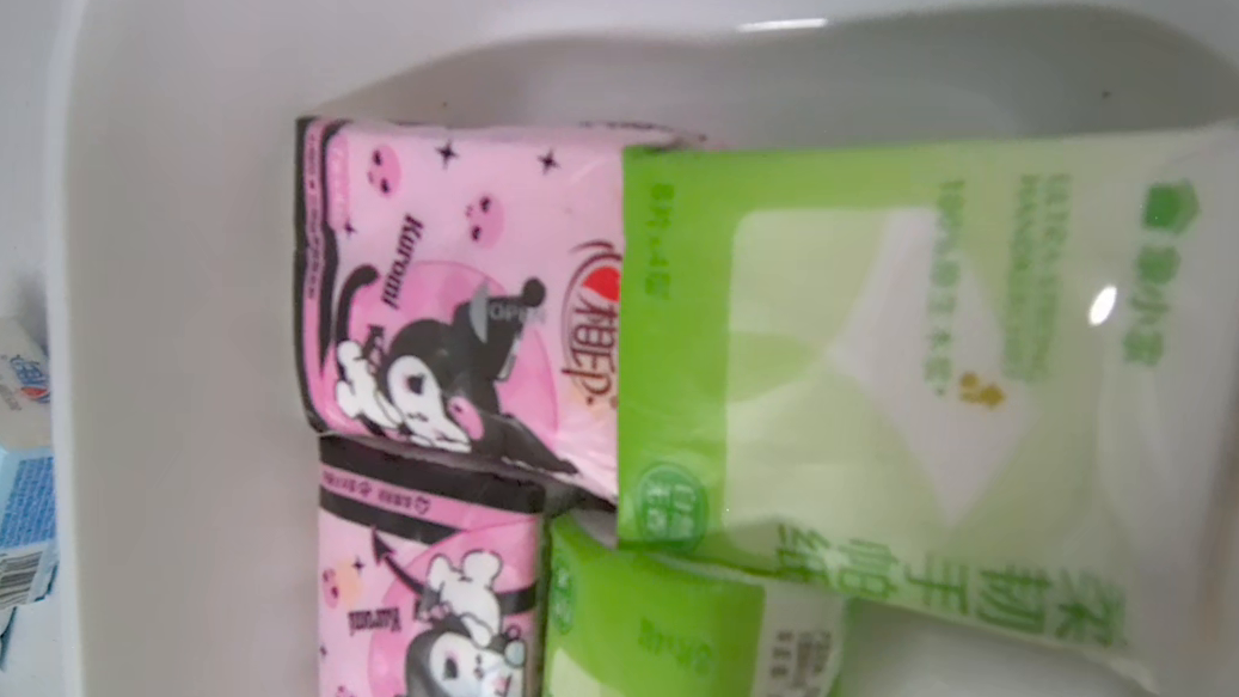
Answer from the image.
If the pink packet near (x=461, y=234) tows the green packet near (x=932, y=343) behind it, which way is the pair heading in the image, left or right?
left
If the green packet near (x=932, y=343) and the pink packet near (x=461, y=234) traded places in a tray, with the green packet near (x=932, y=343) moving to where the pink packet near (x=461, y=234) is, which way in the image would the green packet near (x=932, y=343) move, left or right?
left
